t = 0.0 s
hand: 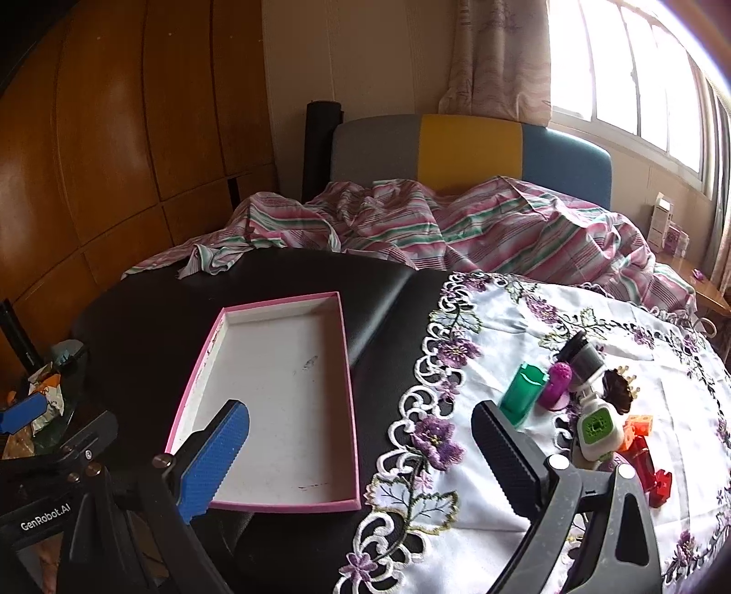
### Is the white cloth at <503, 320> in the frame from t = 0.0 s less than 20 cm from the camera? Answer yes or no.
no

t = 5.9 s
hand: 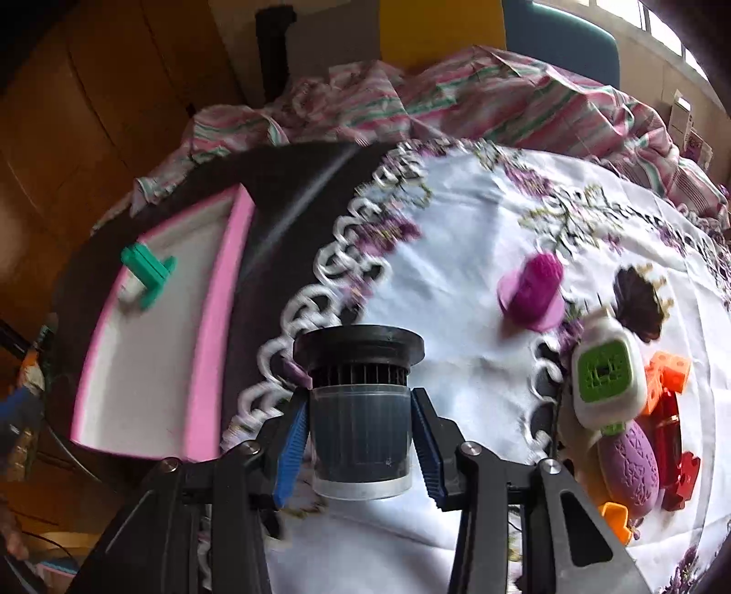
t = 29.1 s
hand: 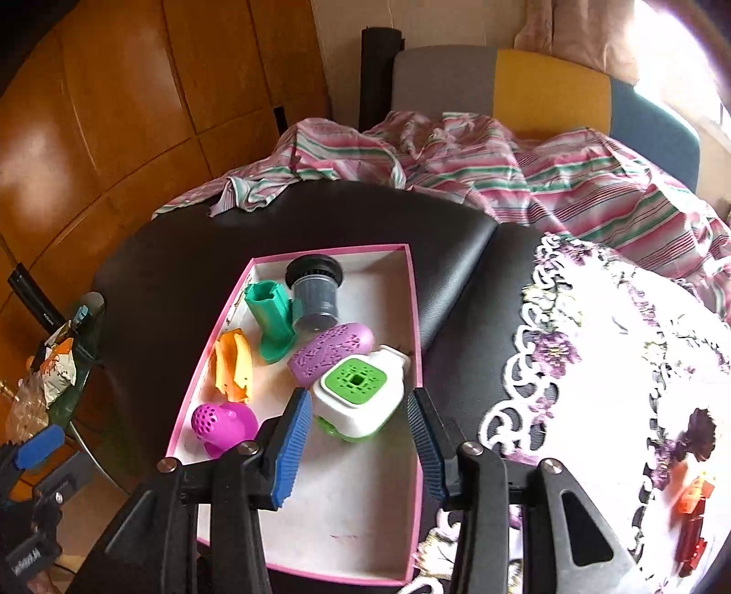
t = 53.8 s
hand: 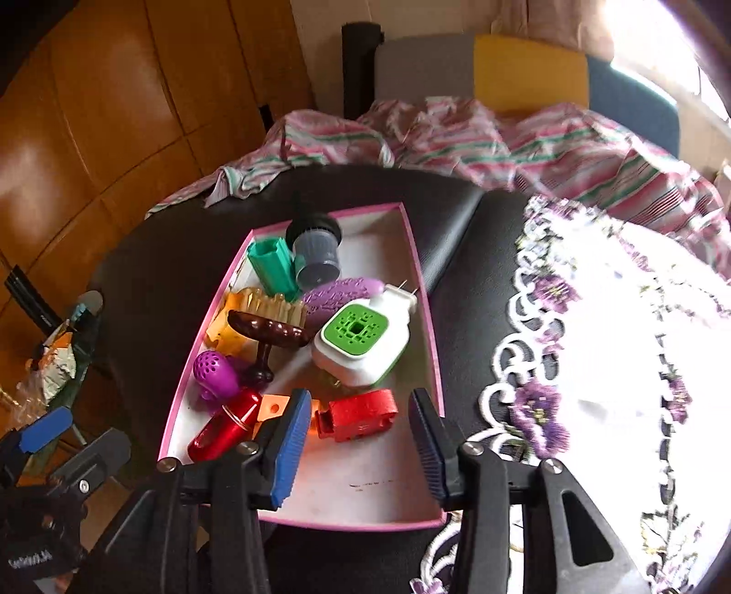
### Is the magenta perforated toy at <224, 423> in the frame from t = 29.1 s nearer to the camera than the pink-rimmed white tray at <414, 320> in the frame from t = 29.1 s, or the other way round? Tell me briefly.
The nearer one is the magenta perforated toy.

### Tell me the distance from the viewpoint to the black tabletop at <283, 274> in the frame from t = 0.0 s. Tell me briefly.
55.7 cm or so.

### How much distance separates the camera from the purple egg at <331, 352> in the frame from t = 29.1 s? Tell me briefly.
I'd say 21.6 cm.

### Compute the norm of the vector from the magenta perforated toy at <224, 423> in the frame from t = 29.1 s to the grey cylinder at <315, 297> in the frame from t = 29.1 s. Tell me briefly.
Looks like 13.0 cm.

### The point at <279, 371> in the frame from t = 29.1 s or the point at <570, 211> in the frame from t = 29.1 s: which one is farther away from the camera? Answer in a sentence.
It would be the point at <570, 211> in the frame from t = 29.1 s.

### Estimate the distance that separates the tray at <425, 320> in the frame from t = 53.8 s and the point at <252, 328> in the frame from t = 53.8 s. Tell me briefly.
I'd say 11.6 cm.

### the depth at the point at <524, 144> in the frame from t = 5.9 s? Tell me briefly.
It's 36.9 cm away.

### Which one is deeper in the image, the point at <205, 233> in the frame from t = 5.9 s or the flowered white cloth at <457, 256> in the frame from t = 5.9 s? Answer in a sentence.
That would be the point at <205, 233> in the frame from t = 5.9 s.

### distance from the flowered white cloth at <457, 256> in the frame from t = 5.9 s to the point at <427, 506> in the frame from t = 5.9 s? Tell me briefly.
~18.3 cm

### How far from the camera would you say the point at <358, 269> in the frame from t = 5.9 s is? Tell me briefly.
Approximately 22.2 cm.

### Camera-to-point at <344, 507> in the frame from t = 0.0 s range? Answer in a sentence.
The point at <344, 507> in the frame from t = 0.0 s sits about 18.4 cm away.

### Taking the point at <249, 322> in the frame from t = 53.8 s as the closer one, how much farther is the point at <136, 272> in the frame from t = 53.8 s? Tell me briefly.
Roughly 24.4 cm.

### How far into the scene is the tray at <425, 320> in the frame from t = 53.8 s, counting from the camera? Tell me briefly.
Maybe 18.6 cm.

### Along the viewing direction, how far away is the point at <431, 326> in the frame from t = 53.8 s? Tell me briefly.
Looks like 18.2 cm.

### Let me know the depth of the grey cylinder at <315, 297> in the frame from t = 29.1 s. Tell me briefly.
24.2 cm, roughly.

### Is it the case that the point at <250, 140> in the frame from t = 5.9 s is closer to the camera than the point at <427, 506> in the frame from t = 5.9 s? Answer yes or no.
no

